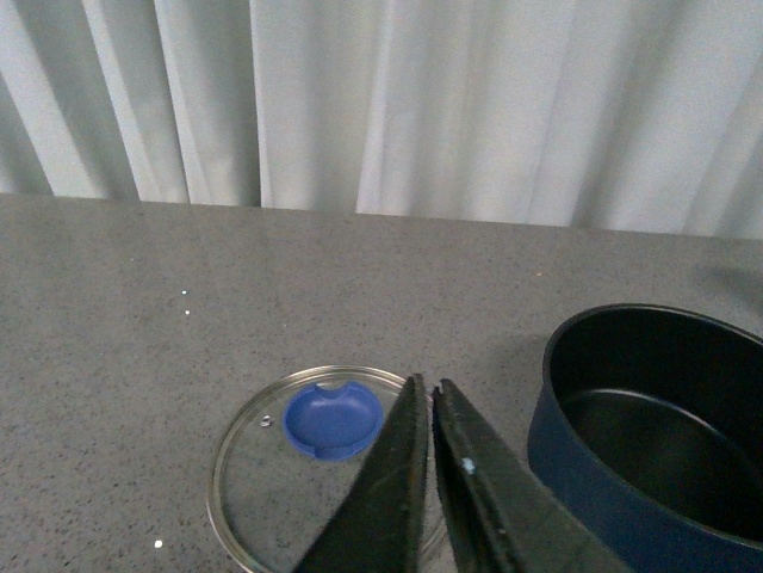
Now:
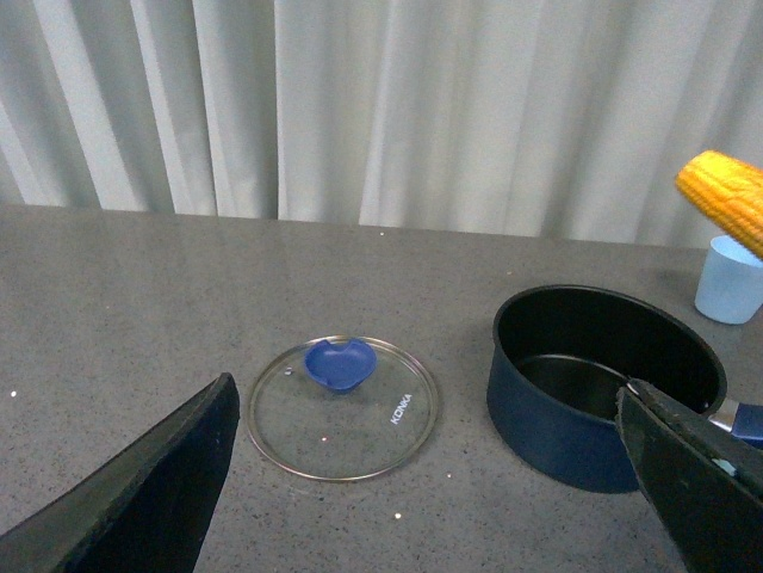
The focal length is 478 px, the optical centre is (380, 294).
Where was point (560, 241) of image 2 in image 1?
[596, 232]
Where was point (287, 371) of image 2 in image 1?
[264, 422]
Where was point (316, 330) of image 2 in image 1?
[304, 354]
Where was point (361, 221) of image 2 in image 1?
[359, 208]
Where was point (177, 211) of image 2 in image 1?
[141, 198]
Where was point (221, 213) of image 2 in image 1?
[193, 199]
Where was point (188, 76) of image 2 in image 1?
[143, 33]
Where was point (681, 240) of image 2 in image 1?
[737, 226]
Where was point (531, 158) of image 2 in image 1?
[564, 132]
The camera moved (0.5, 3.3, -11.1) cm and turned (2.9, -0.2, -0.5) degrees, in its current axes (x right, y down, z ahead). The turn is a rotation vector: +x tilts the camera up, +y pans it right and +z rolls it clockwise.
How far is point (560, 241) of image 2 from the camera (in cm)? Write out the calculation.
In image 1: (596, 232)
Lens distortion: small
Without the rotation = (596, 232) rotated by (-2.9, 0.2, 0.5) degrees = (597, 258)
Disparity in x = 597 − 560 = 37 px
Pixels from centre = 597 − 380 = 217 px
Depth = (focal length × move right − pixels from centre × move ahead) ÷ disparity = (478 × 0.5 − 217 × (-11.1)) ÷ 37 = (239 − (-2408.7)) ÷ 37 = 2647.7 ÷ 37 = 71.6 cm
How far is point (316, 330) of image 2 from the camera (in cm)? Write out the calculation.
In image 1: (304, 354)
Lens distortion: small
Without the rotation = (304, 354) rotated by (-2.9, 0.2, 0.5) degrees = (305, 378)
Disparity in y = 378 − 330 = 48 px
Pixels from centre = 378 − 294 = 84 px
Depth = (focal length × move down − pixels from centre × move ahead) ÷ disparity = (478 × 3.3 − 84 × (-11.1)) ÷ 48 = (1577.4 − (-932.4)) ÷ 48 = 2509.8 ÷ 48 = 52.3 cm
